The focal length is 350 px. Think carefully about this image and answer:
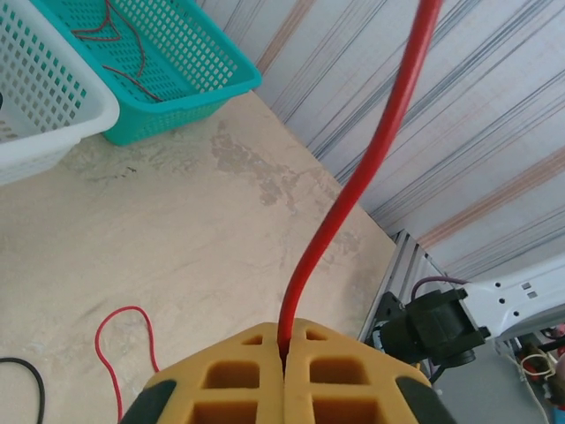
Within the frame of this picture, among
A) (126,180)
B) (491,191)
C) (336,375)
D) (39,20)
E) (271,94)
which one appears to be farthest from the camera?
(271,94)

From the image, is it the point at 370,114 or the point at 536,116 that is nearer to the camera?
the point at 536,116

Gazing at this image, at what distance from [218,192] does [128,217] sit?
139 millimetres

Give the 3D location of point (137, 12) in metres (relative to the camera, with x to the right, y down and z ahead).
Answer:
(-0.238, -0.330, 0.571)

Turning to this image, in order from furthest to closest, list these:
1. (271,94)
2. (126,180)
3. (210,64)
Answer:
(271,94) > (210,64) > (126,180)

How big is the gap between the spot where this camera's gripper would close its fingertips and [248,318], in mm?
330

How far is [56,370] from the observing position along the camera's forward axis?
10.88 inches

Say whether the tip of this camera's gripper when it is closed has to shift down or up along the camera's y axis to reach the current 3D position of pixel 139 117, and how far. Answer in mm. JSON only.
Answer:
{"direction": "up", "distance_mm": 134}

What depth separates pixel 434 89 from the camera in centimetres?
62.0

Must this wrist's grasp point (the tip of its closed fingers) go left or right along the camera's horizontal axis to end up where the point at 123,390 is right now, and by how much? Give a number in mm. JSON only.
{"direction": "left", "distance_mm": 136}

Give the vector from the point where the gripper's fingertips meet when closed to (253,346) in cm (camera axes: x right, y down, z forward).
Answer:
(-0.6, -0.4, -1.8)

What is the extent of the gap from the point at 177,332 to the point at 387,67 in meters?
0.58

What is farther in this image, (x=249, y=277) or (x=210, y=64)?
(x=210, y=64)

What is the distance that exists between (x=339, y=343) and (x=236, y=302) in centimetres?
35.0

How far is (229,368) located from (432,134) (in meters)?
0.68

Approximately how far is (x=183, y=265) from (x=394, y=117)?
368 millimetres

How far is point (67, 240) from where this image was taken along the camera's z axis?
0.34m

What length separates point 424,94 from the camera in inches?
24.86

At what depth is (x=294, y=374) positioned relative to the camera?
0.06m

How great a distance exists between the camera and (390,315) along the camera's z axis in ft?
1.80

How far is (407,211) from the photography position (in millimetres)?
739

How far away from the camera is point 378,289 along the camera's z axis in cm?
58.8

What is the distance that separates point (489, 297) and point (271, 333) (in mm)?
405

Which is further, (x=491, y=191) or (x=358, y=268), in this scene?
(x=491, y=191)

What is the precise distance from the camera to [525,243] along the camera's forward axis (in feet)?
2.15

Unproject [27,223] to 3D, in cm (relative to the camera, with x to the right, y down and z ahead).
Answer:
(-24.0, 1.3, 32.5)

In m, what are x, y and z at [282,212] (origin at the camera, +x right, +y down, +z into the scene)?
(0.006, 0.004, 0.552)
